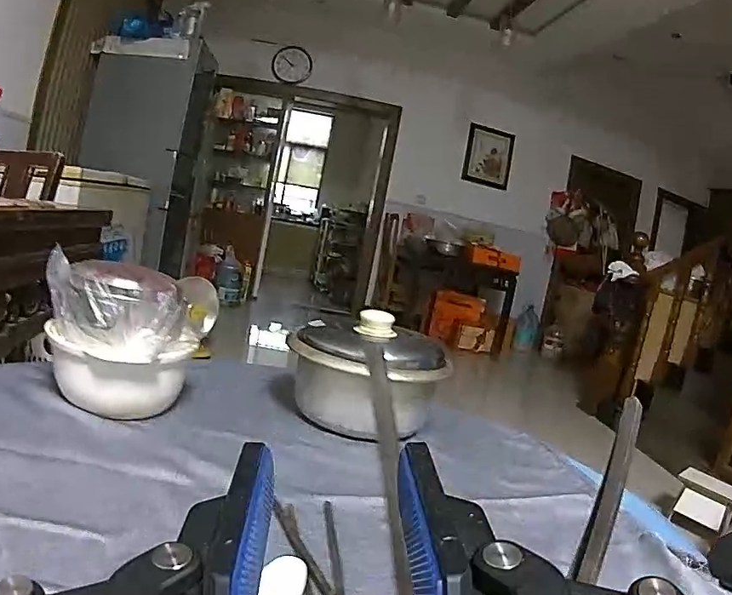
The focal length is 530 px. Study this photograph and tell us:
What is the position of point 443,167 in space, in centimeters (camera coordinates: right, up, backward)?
(75.0, 125.5, -490.3)

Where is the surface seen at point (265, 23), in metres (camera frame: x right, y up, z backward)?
(-0.921, 2.640, -4.453)

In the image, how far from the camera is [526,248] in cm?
508.4

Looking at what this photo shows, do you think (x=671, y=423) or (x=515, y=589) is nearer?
(x=515, y=589)

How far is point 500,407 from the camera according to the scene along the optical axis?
2.985 meters

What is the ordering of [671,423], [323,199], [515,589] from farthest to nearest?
[323,199] > [671,423] > [515,589]

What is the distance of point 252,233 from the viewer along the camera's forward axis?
4.748 meters

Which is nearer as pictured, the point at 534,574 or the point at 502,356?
the point at 534,574

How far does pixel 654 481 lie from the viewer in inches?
85.99

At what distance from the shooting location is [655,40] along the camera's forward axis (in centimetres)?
354.5

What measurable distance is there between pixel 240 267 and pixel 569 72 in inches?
153.82

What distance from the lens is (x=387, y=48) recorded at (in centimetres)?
464.7

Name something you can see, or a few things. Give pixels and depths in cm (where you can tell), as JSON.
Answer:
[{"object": "plastic-bagged bowl", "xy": [119, 353], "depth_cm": 48.7}, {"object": "grey tablecloth", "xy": [34, 506], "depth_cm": 32.4}, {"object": "lidded metal pot", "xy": [357, 374]}]

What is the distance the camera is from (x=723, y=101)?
419.3 cm

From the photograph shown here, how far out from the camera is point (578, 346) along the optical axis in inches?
186.10

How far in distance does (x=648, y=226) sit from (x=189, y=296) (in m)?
4.938

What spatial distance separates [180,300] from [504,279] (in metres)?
4.072

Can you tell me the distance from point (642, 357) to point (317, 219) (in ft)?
10.906
